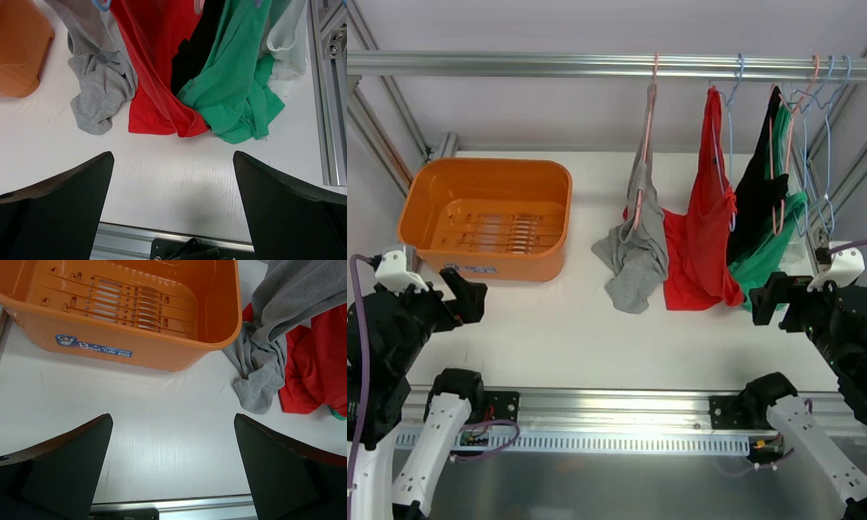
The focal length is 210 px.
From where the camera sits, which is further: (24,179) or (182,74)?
(24,179)

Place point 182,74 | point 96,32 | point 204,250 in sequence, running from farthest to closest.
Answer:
point 96,32, point 182,74, point 204,250

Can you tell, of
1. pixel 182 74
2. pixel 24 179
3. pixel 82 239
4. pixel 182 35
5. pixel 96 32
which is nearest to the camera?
pixel 82 239

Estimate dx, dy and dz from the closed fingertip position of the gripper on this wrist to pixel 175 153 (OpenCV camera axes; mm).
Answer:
(4, 25, 287)

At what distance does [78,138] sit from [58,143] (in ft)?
0.160

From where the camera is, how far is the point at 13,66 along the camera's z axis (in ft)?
1.469

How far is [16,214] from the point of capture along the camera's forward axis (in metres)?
0.061

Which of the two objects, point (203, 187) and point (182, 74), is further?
point (203, 187)

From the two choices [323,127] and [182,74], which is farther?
[323,127]

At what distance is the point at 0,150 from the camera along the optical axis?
50.0 cm

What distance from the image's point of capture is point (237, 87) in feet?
1.004

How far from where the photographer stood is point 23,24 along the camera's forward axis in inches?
18.09

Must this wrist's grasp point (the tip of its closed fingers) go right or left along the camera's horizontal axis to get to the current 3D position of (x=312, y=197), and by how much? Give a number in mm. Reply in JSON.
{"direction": "right", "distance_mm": 49}

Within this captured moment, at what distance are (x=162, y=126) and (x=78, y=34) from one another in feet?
0.784

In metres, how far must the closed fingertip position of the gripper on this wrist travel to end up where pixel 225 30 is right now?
0.151

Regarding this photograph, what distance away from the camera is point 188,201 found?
408mm

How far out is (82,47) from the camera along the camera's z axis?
42.8 centimetres

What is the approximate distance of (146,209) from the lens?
0.415 metres

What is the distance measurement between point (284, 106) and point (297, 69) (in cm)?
7.3

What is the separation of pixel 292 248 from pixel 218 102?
0.281 metres

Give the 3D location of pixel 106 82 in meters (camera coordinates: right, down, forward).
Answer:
(-0.146, -0.109, 0.457)

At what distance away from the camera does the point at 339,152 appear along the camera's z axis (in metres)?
0.364

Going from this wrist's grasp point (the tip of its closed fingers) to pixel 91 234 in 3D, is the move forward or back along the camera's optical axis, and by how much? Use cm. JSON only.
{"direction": "back", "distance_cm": 3.5}

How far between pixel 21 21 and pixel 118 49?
0.217 metres

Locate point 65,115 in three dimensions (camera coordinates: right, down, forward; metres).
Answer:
(-0.260, -0.041, 0.499)

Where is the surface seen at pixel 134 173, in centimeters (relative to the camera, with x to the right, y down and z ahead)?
(-8.1, 8.4, 43.7)

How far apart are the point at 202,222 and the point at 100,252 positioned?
0.669 feet
